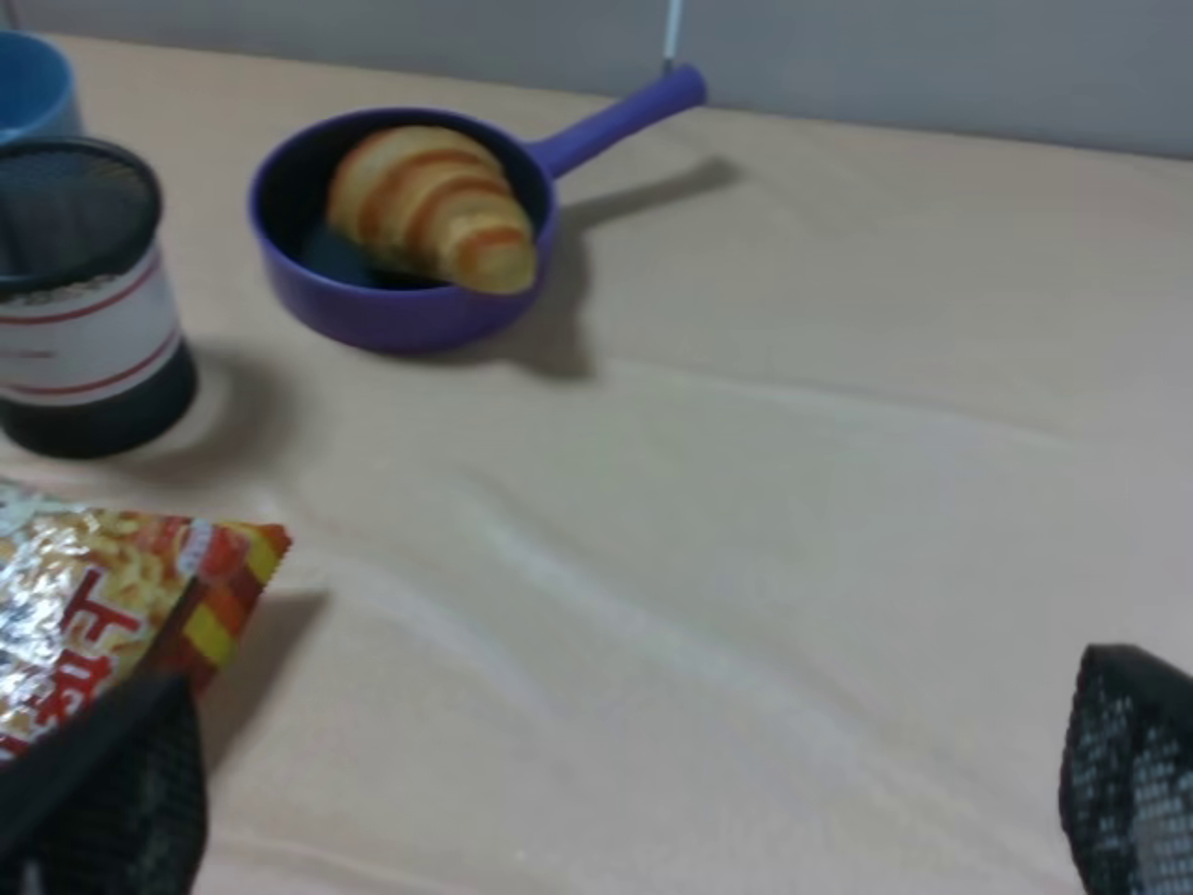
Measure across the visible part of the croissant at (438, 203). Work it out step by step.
Actual size: about 6.7 cm
Opposite edges: (421, 272), (457, 133)
Apparent size = sqrt((457 - 421)^2 + (272 - 133)^2) = 144 px
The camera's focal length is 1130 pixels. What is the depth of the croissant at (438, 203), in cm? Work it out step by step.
Depth = focal length * actual size / apparent size = 1130 * 6.7 / 144 = 52.6 cm
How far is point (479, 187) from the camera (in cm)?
50.1
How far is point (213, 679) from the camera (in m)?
0.390
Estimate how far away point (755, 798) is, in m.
0.395
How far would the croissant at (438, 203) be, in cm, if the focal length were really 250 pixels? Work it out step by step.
Depth = focal length * actual size / apparent size = 250 * 6.7 / 144 = 11.6 cm
